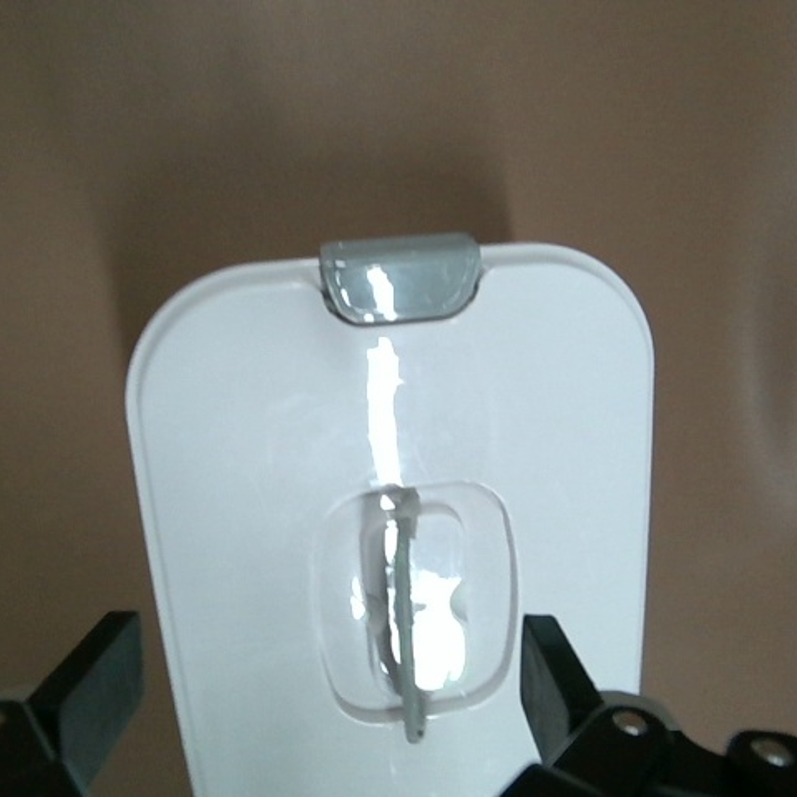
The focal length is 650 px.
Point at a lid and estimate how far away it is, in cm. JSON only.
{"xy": [376, 485], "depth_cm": 28.9}
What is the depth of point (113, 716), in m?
0.136
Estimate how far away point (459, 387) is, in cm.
28.2
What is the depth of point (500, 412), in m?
0.289
